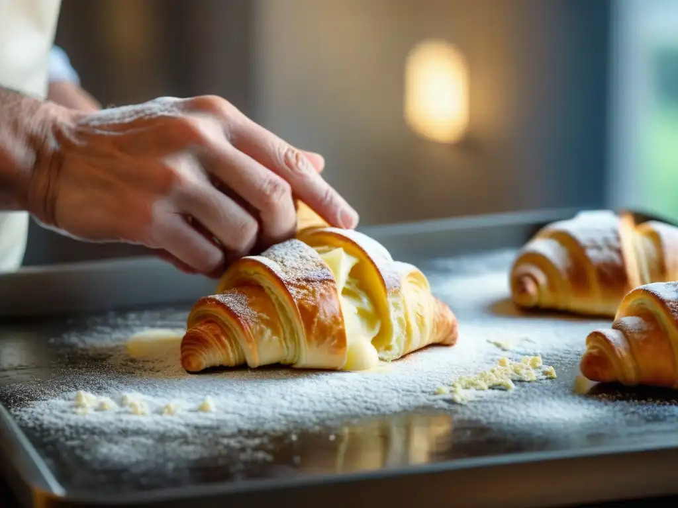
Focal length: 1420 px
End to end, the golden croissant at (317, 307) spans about 12.8 cm.
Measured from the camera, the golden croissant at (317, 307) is 69.8 cm away.
